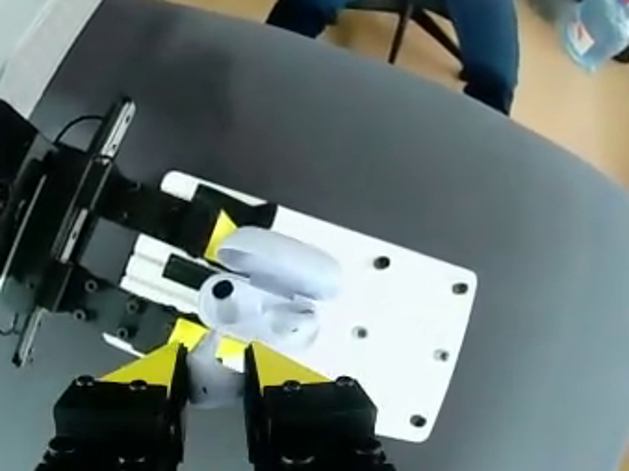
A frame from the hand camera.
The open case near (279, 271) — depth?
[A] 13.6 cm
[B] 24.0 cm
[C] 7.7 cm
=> A
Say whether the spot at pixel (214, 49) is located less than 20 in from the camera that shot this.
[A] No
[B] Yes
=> B
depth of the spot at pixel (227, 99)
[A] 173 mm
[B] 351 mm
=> B
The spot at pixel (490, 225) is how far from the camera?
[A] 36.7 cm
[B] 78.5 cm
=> A
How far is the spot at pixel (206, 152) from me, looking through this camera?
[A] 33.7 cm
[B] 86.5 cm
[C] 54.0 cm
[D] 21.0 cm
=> A
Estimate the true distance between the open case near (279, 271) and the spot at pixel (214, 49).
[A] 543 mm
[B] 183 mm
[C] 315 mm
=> C
